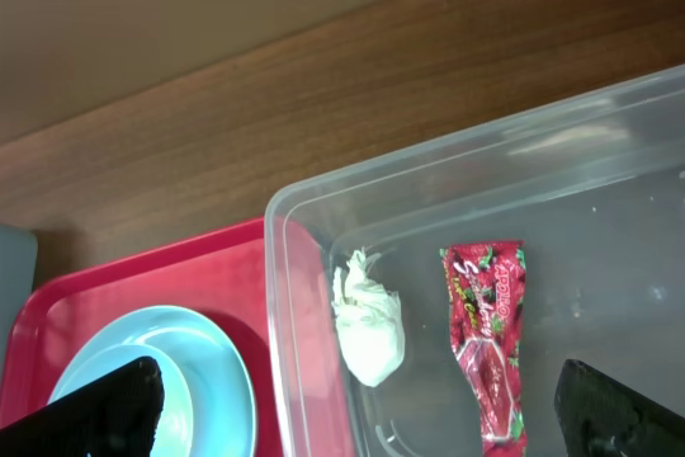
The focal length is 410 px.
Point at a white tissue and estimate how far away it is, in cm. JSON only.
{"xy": [364, 304], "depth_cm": 27.5}
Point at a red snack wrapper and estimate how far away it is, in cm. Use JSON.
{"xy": [485, 265], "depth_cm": 27.1}
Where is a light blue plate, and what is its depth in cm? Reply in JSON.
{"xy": [206, 427], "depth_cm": 29.7}
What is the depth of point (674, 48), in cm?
32.6
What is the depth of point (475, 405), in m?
0.266
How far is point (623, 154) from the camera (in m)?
0.272
